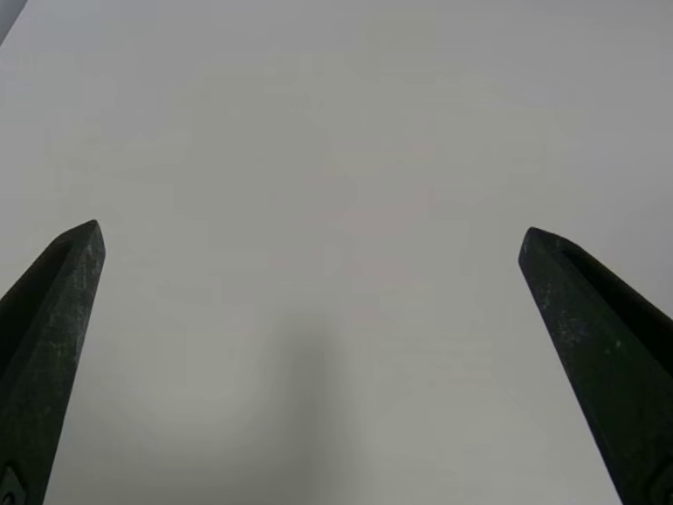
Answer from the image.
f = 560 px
I want to know how far the spot at (146, 336) is from the camera. Report lengths in centimeters.
22.0cm
I want to know how far the spot at (585, 307) is from the camera. Report lengths in centimeters.
10.4cm
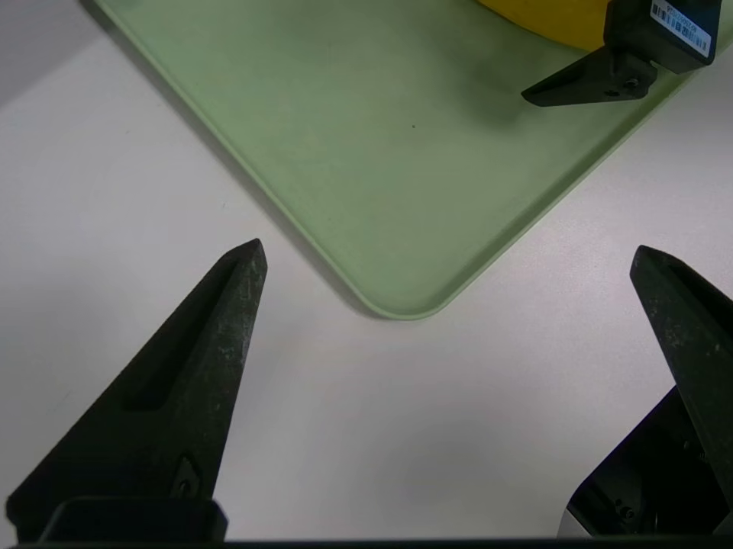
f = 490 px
I want to know how far the spot at (60, 194) is from the camera. Report lengths in centimeters.
26.7cm
I want to know how far the spot at (556, 113) is from the camera. Report lengths in centimeters.
28.8cm
